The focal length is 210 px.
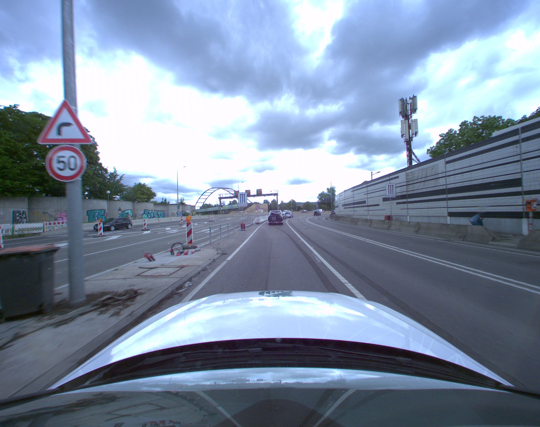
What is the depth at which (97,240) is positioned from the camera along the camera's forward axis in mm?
14829

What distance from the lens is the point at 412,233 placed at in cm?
1434

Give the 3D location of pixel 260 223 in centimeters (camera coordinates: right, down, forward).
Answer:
(-135, 150, 3119)

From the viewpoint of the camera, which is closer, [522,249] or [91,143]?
[91,143]

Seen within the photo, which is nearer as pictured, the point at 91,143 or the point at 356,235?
the point at 91,143

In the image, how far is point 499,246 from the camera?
28.4 feet

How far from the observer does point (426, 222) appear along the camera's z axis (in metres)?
13.4

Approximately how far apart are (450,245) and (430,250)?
2268mm

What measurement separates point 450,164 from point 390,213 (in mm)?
7737

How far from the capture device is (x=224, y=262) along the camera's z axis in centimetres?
673

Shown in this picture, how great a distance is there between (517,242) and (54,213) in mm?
42278

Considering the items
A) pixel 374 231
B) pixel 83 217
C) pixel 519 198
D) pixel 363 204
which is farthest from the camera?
pixel 83 217

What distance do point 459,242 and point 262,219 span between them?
29156 millimetres

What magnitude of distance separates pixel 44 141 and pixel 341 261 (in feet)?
23.9

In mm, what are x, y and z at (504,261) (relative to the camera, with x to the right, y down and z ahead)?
(7047, 1431, 6124)

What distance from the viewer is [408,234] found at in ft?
46.1

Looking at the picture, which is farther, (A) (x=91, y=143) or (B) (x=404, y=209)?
(B) (x=404, y=209)

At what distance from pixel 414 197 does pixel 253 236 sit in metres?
13.1

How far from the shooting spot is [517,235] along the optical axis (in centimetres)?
935

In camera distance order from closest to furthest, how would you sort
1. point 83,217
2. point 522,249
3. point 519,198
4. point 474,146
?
point 522,249
point 519,198
point 474,146
point 83,217

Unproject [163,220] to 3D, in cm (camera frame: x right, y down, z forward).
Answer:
(-1998, 137, 3925)

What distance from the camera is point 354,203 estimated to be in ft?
96.1

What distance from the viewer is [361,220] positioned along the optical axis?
2360 cm
